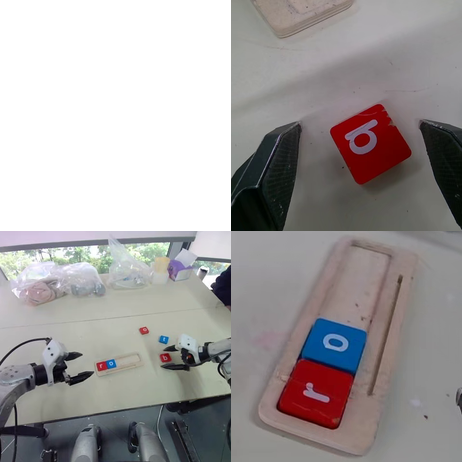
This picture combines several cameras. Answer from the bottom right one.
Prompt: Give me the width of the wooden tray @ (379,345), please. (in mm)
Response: Around 60 mm

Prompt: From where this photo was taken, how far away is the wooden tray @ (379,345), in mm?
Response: Around 203 mm

